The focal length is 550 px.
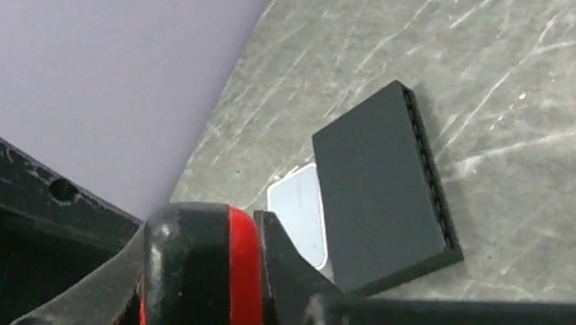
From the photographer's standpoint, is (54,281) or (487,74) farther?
(487,74)

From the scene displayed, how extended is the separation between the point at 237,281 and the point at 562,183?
1.103ft

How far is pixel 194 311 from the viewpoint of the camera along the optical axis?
0.08 meters

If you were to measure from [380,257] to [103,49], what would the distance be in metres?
0.42

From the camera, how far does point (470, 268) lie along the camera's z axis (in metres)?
0.39

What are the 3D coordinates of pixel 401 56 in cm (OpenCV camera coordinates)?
(10.3, -9.8, 50.9)

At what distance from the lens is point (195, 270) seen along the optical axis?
8.3 cm

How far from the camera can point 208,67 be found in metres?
0.73

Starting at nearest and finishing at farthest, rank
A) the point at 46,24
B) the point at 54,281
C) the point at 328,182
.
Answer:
the point at 54,281, the point at 328,182, the point at 46,24

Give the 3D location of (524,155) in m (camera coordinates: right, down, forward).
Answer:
(0.163, -0.005, 0.391)

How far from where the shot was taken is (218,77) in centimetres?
73.8

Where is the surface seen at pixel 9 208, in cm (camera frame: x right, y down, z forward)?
(-8.1, 1.3, 15.3)

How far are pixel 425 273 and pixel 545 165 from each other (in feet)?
0.37

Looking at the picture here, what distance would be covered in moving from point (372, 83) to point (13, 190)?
41.2cm

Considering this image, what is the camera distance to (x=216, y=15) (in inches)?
27.92

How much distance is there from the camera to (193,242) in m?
0.08

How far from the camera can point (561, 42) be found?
40.0 centimetres

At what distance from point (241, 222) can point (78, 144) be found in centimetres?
62.3

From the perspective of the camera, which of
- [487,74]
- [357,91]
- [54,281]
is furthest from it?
[357,91]

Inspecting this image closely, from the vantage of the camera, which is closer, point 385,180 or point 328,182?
point 385,180

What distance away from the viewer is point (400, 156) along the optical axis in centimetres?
43.8

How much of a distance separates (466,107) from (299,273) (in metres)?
0.37

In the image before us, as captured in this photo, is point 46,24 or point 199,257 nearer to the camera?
point 199,257
